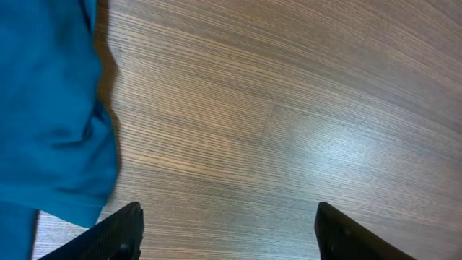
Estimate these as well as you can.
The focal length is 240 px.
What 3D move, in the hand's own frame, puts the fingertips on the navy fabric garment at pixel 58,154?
5.5 in left, 1.1 in down, 3.5 in forward.
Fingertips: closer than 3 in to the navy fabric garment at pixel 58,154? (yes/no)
No.
